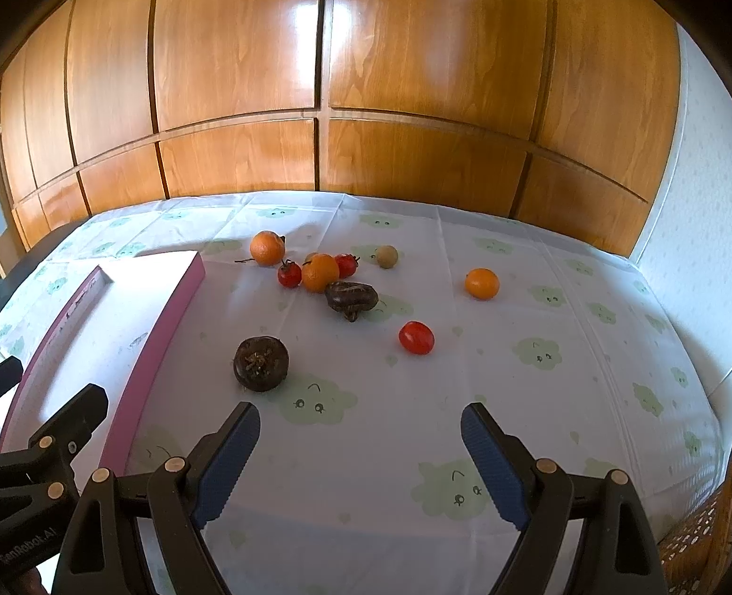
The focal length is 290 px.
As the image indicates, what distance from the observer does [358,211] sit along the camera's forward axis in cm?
45.6

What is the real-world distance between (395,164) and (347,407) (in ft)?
1.421

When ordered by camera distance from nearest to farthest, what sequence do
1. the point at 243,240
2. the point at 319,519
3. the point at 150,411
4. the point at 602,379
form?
1. the point at 319,519
2. the point at 150,411
3. the point at 602,379
4. the point at 243,240

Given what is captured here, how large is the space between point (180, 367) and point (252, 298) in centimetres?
10.3

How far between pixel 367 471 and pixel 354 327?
0.132 m

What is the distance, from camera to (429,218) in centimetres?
45.9

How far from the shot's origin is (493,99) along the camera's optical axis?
1.239 feet

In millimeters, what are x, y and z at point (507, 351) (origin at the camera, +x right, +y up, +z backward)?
(139, -51, -257)

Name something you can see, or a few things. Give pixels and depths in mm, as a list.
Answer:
- red tomato (415,337): 239 mm
- dark wrinkled fruit (350,297): 255 mm
- pale small fruit (386,256): 336 mm
- lone orange (481,283): 305 mm
- dark round fruit (262,362): 195 mm
- wooden panelled wall (319,87): 405 mm

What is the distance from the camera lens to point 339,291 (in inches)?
10.21

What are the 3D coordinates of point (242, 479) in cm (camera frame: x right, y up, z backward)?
(-8.0, -11.6, -14.7)

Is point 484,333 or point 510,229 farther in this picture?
point 510,229

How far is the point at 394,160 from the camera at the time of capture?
1.574 ft

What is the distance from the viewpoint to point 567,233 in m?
0.511

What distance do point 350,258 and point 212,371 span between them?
0.184 meters

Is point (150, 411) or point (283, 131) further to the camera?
point (283, 131)

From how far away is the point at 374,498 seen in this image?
0.149 metres

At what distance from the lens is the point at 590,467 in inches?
6.21
